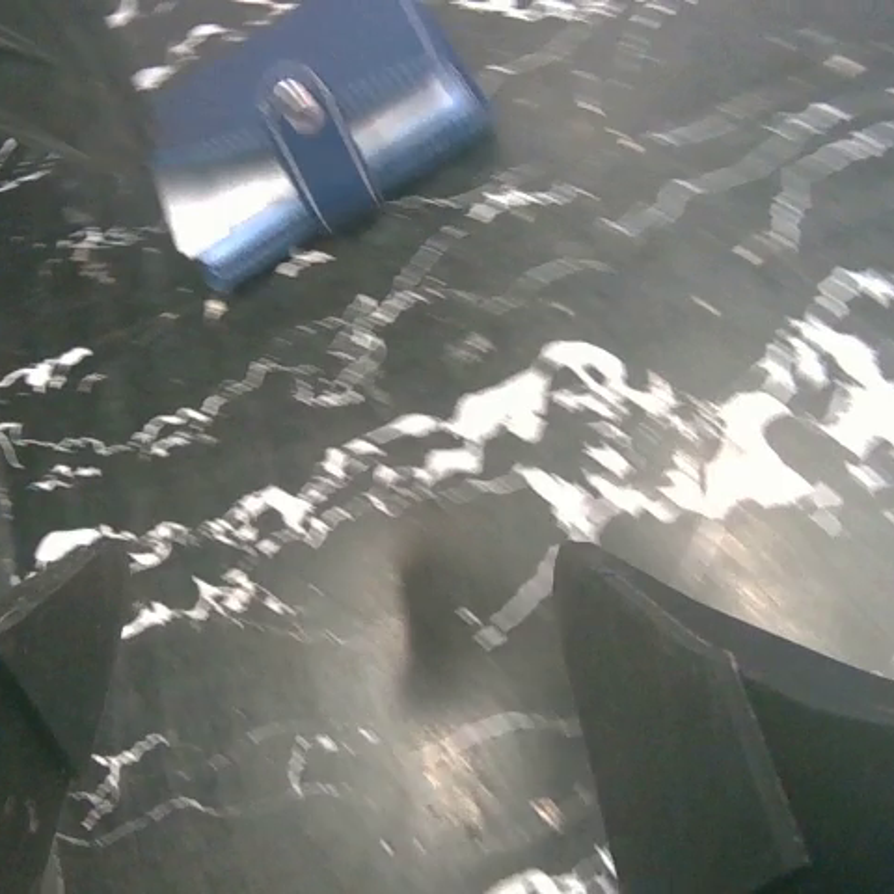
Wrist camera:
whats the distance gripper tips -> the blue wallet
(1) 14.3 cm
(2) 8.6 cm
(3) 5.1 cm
1

